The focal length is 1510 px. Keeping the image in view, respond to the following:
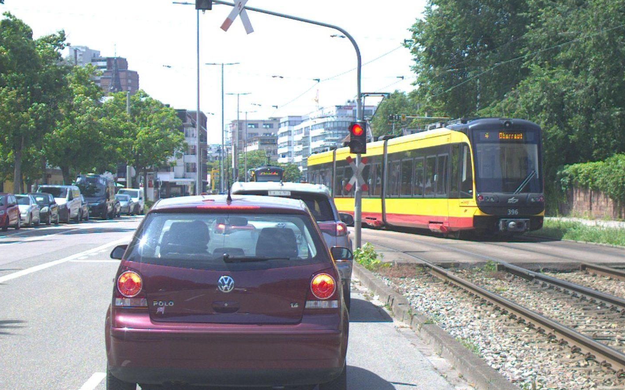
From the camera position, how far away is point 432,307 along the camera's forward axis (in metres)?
19.5

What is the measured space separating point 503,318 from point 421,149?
106 ft

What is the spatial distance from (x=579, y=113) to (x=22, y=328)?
60.0 meters

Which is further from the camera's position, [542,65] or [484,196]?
[542,65]

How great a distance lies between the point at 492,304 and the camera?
20.6 metres

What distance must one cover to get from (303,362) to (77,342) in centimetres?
574

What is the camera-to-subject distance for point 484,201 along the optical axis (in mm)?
41791

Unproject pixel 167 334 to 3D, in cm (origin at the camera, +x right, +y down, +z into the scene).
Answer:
(-92, 88, 950)

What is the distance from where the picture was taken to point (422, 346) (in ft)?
50.2

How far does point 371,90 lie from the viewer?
35204 millimetres

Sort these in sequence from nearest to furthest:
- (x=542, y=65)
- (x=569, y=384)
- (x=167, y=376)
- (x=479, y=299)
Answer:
(x=167, y=376) → (x=569, y=384) → (x=479, y=299) → (x=542, y=65)

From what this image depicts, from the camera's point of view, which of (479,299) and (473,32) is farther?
(473,32)

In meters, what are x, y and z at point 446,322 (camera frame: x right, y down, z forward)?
(1.46, 1.38, 16.53)

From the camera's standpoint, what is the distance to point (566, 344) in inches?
611

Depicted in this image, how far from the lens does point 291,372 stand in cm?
953

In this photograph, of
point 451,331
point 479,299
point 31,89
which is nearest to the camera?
point 451,331

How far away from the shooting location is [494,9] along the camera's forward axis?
255ft

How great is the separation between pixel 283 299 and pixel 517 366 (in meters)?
4.14

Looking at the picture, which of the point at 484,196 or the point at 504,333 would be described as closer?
the point at 504,333

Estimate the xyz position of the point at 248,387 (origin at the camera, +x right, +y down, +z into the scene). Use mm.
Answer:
(-399, 1204, 9499)

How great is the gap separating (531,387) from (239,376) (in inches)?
130

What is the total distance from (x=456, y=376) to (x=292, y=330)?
3.64 meters

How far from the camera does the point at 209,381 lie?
953 cm
